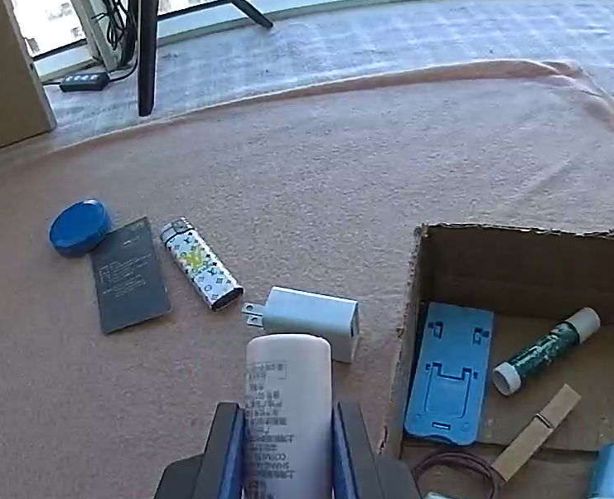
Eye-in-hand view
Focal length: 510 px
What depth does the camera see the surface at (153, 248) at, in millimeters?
Close to 351 mm.
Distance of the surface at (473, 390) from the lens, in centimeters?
23.9 cm, roughly.
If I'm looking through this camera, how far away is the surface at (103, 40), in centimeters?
It's 52.9 cm away.
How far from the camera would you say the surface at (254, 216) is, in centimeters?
Estimated at 35.8 cm.
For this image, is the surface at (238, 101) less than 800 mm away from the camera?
yes
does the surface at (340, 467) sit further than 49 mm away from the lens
yes
